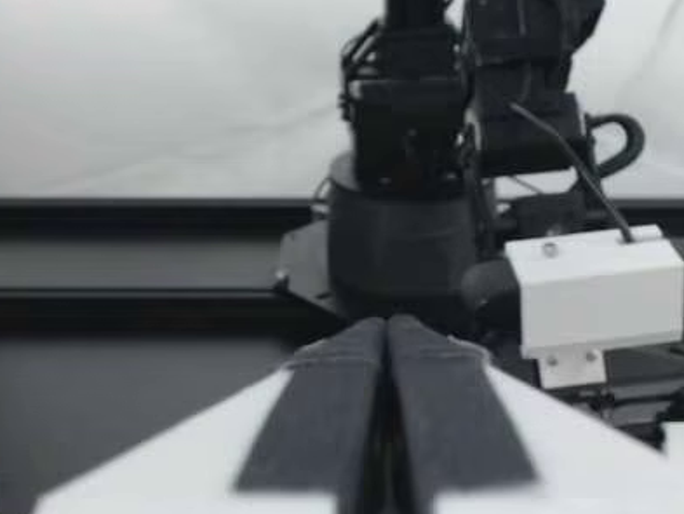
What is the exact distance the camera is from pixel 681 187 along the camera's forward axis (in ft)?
3.29

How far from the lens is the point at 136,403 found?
27.67 inches

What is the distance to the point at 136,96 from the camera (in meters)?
1.02

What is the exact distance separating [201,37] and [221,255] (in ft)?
0.72

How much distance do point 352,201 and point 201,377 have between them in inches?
6.10

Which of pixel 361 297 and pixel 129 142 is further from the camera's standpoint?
pixel 129 142

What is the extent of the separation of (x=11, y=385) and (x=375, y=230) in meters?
0.26

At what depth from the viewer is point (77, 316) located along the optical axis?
31.66 inches

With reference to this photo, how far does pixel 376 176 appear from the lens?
2.444 feet

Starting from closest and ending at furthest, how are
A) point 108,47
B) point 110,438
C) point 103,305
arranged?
point 110,438, point 103,305, point 108,47

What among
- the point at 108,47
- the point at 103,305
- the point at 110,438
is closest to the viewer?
the point at 110,438

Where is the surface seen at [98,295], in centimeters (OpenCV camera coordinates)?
(-17.4, 2.8, 80.4)

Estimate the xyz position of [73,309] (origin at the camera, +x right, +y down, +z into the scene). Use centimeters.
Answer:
(-19.1, 3.8, 80.3)

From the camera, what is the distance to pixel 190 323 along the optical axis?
0.80 meters

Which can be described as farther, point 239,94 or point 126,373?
point 239,94

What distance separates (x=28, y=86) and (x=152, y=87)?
106 millimetres

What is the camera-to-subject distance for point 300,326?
0.79 meters

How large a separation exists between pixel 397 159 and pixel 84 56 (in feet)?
1.27

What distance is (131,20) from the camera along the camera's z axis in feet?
3.22

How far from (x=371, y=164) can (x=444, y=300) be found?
0.11m

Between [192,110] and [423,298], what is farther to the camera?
[192,110]

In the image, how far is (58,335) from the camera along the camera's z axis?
78.7cm

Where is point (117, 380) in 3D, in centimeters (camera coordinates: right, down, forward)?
(-14.6, 8.1, 72.9)
